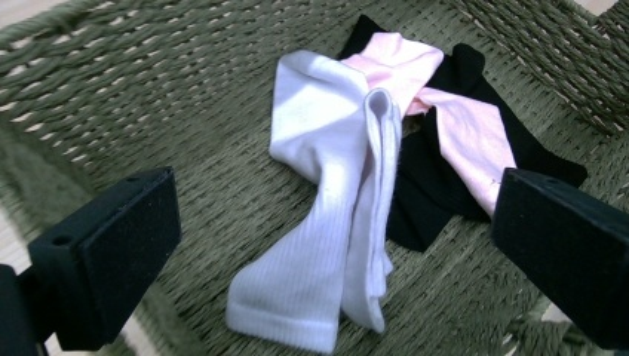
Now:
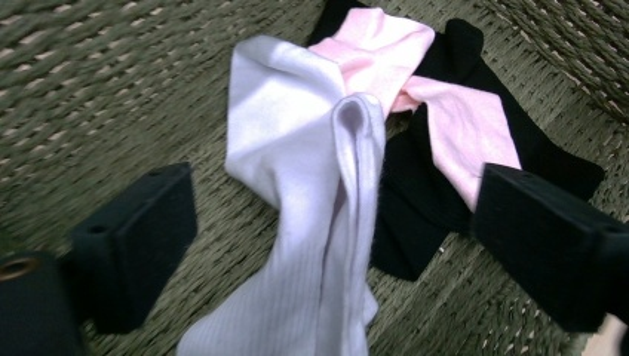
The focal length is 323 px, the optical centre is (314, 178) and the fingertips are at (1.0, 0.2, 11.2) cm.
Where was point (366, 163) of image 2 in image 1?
[389, 137]
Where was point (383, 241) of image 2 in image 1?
[397, 217]
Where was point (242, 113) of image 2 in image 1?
[284, 110]
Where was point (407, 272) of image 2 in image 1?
[417, 243]
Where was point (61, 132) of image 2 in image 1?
[146, 115]
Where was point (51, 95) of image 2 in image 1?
[148, 84]
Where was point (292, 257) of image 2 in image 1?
[330, 207]
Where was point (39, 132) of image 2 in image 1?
[133, 113]
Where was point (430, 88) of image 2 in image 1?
[439, 96]
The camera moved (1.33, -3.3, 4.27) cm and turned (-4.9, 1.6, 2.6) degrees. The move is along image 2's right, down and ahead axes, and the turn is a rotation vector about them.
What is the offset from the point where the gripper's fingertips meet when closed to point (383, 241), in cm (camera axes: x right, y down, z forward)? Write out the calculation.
In image 1: (397, 217)
Lens distortion: small
With the camera's turn undone = (397, 217) rotated by (4.9, -1.6, -2.6) degrees = (388, 185)
Shift in y = 185 − 241 = -56 px
Pixels from centre = 185 − 178 = 7 px
Depth = (focal length × move down − pixels from centre × move ahead) / shift = (323 × (-3.3) − 7 × 4.27) / (-56) = (-1065.9 − 29.89) / (-56) = -1095.79 / (-56) = 19.6 cm
Right of the camera = (x − centre x) × depth / focal length = (383 − 314) × 19.6 / 323 = 4.2 cm
Down from the camera = (y − centre y) × depth / focal length = (241 − 178) × 19.6 / 323 = 3.8 cm
From the fingertips = (right, down, depth) − fingertips = (4.2, 3.8, 19.6) − (1.0, 0.2, 11.2) = (3.2, 3.6, 8.4) cm
Would closing now pinch that exact spot? no
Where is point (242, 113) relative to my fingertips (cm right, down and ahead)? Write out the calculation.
In image 1: (284, 110)
Lens distortion: small
With the camera's turn undone = (284, 110) rotated by (4.9, -1.6, -2.6) degrees = (270, 82)
Shift in y = 82 − 113 = -31 px
Pixels from centre = 82 − 178 = -96 px
Depth = (focal length × move down − pixels from centre × move ahead) / shift = (323 × (-3.3) − (-96) × 4.27) / (-31) = (-1065.9 − (-409.92)) / (-31) = -655.98 / (-31) = 21.2 cm
Right of the camera = (x − centre x) × depth / focal length = (242 − 314) × 21.2 / 323 = -4.7 cm
Down from the camera = (y − centre y) × depth / focal length = (113 − 178) × 21.2 / 323 = -4.3 cm
From the fingertips = (right, down, depth) − fingertips = (-4.7, -4.3, 21.2) − (1.0, 0.2, 11.2) = (-5.7, -4.5, 10.0) cm
Would closing now pinch that exact spot? no
